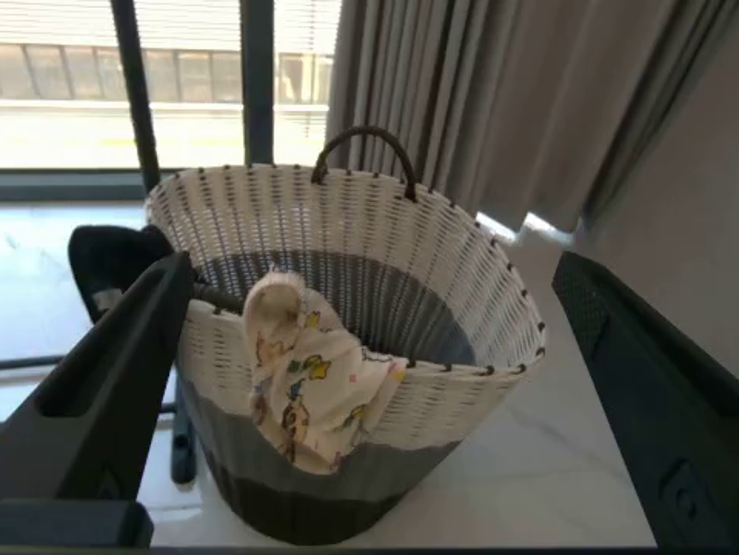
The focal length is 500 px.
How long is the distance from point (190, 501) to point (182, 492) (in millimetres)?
19

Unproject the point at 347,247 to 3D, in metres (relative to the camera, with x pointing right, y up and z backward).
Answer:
(-0.038, 0.049, -0.814)

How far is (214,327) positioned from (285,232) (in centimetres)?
36.7

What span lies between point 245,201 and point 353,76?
23.60 inches

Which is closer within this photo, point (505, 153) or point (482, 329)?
point (482, 329)

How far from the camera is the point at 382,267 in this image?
0.80 m

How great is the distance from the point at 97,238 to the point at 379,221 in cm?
39.6

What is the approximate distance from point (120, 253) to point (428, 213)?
15.93 inches

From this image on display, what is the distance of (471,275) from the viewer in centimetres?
67.6

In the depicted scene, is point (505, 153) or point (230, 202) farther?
point (505, 153)

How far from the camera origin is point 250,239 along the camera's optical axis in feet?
2.63

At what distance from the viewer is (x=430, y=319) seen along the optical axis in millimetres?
773

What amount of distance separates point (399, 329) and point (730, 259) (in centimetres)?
78.5

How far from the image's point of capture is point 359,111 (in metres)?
1.25

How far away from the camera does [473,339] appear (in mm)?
687

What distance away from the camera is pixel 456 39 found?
117.2 centimetres

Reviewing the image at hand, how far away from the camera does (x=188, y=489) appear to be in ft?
2.50

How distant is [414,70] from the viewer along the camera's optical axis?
1.20m

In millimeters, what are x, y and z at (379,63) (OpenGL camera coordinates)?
(22, 507, -1187)

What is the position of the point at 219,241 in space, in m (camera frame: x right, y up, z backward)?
(-0.243, 0.058, -0.788)

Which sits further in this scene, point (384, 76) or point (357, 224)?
point (384, 76)
